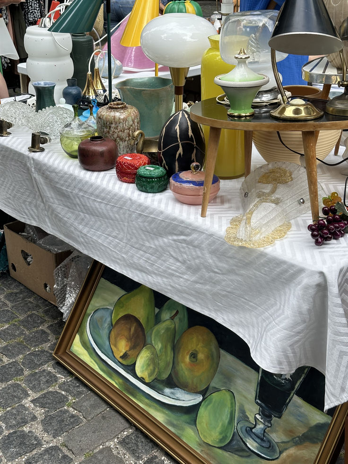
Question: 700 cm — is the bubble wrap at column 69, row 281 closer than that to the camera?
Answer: yes

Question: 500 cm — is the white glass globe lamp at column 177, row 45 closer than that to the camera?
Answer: yes

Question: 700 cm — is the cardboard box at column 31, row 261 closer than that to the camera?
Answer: yes

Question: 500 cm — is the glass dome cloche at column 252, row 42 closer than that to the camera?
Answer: yes

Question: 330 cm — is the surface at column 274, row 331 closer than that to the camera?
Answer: yes

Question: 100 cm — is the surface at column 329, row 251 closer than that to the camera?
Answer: no

